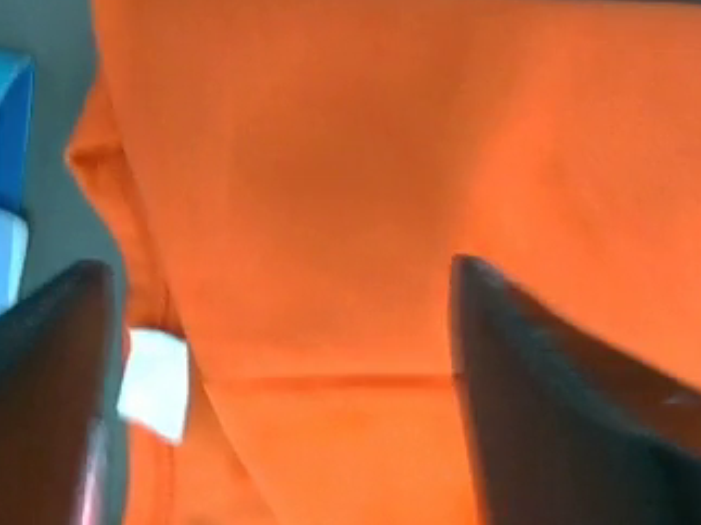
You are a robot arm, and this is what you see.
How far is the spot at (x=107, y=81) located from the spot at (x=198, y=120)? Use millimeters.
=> 22 mm.
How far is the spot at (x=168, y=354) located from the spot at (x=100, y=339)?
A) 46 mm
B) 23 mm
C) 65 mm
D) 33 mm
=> C)
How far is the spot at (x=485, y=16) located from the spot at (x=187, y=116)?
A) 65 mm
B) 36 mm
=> A)
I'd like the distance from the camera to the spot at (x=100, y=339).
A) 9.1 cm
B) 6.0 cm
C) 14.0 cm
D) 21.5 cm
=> C)
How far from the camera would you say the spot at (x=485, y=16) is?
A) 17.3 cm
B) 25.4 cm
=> A)
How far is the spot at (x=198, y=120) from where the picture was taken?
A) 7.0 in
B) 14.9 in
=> A)
